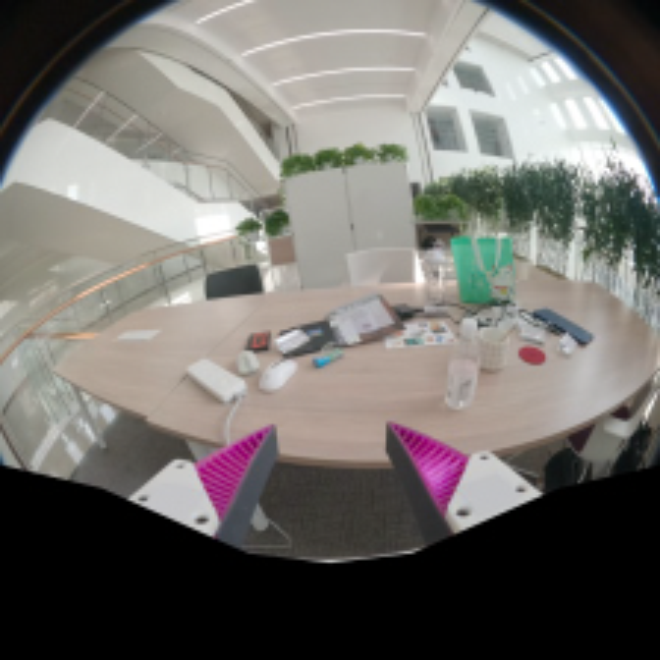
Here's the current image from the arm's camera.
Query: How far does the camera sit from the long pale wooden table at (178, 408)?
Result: 54.0 centimetres
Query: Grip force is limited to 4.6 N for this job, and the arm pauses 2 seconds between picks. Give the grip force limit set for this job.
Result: 4.6 N
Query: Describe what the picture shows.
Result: A fisheye view shows a two-jawed gripper in front of a wooden table scattered with a clear bottle, a bag, papers and other small items, in a bright white indoor space with plants and a staircase.
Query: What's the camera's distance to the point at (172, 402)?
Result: 56.3 centimetres
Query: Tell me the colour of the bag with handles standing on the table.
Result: The bag is green.
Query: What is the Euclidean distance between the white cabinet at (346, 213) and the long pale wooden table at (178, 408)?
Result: 290.8 centimetres
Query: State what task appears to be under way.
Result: Possibly tidying or picking up tabletop items
